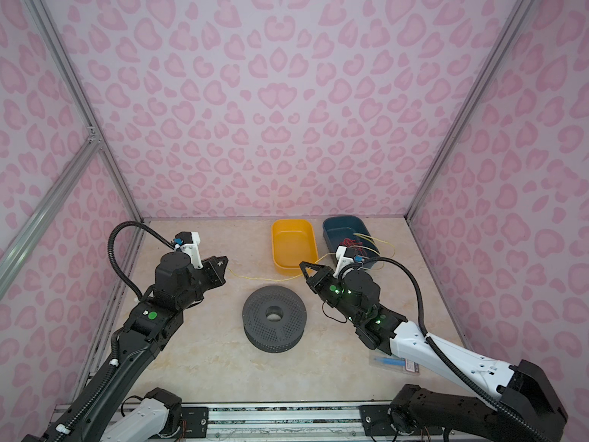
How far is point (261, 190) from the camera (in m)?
1.15
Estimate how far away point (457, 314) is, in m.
0.99
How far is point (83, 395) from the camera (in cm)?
42.4
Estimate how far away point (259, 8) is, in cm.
73.3
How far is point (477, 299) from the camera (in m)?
0.90
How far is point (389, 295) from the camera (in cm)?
99.9
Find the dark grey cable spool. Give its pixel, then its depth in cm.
(268, 335), 83.4 cm
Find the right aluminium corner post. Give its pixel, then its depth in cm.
(519, 8), 70.3 cm
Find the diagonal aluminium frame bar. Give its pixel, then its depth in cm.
(92, 142), 91.4 cm
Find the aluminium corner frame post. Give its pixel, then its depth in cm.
(38, 10), 68.9 cm
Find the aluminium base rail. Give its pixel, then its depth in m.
(309, 422), 0.763 m
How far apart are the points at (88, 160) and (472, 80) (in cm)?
117.9
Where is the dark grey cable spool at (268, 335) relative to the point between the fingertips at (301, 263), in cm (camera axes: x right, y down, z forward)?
-8.8, 21.8, 6.4
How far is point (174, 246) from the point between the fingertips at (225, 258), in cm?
15.8
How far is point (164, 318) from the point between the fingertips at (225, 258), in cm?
25.8
